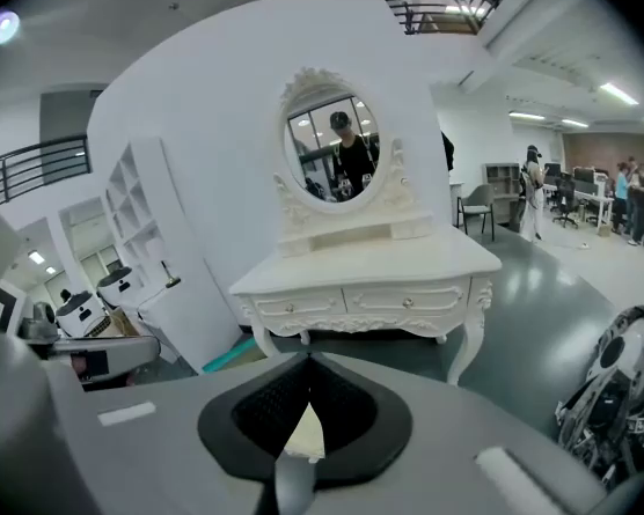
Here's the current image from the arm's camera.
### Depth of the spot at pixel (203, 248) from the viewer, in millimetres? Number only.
1191

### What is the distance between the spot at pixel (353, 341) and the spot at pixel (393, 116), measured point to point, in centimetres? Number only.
136.8

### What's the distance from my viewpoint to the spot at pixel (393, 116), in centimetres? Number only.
62.7

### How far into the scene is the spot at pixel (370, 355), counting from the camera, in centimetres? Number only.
107.0

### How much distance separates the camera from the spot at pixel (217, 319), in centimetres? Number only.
131.1

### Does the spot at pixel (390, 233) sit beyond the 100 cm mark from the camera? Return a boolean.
false

